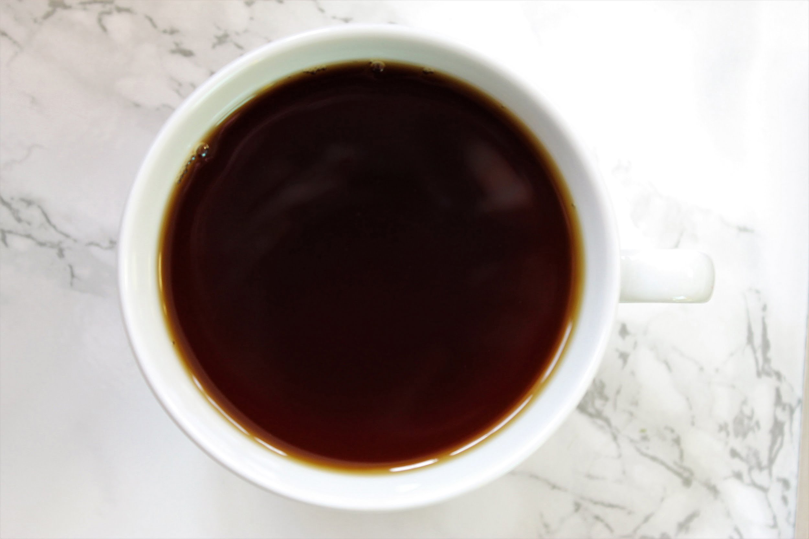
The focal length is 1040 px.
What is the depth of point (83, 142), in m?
0.226
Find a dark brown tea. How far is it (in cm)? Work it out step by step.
Location: (370, 265)
Edge pixels: (162, 278), (577, 252)
Span in the image = sqrt((577 - 162)^2 + (278 - 252)^2) = 416 px
True span: about 8.5 cm
Distance = focal length * true span / span in the image = 1040 * 8.5 / 416 = 21.2 cm
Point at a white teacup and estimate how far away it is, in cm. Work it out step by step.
Location: (511, 431)
Edge pixels: (119, 248), (701, 301)
Span in the image = sqrt((701 - 119)^2 + (301 - 248)^2) = 584 px
True span: about 11.2 cm
Distance = focal length * true span / span in the image = 1040 * 11.2 / 584 = 19.9 cm
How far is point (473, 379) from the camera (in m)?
0.216
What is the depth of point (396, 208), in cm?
21.3
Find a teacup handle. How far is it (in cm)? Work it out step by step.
Location: (666, 276)
Edge pixels: (620, 276), (713, 277)
Span in the image = sqrt((713 - 620)^2 + (277 - 276)^2) = 93 px
True span: about 1.8 cm
Distance = focal length * true span / span in the image = 1040 * 1.8 / 93 = 20.1 cm
